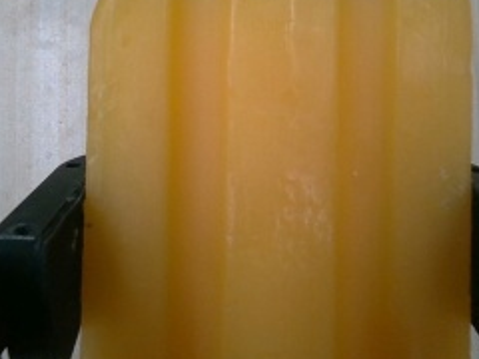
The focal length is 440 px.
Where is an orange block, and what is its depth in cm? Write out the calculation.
Pixel: (278, 176)
Edges: (86, 173), (467, 176)
Size in the image = √((467 − 86)² + (176 − 173)²) = 381 px
Physical size ≈ 6.9 cm
Distance from the camera = focal length × physical size ÷ size in the image = 440 × 6.9 ÷ 381 = 8.0 cm
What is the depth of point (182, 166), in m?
0.078
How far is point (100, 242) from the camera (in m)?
0.077
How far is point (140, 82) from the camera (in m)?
0.077
